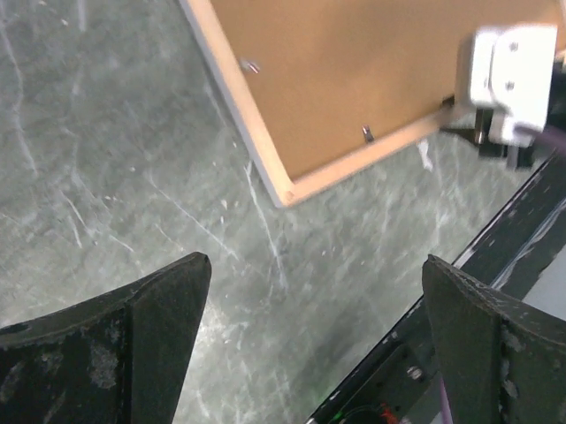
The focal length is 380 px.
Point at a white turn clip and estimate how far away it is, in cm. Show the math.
Position in the image: (511, 65)
Opposite edges: (468, 77), (549, 88)
Size in the image = sqrt((549 - 468)**2 + (88 - 77)**2) = 82 px
Physical size ~ 4.3 cm
Distance from the camera = focal length * physical size / size in the image = 380 * 4.3 / 82 = 19.9 cm
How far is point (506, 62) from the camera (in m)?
0.203
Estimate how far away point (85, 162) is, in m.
0.267
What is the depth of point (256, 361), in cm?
33.7
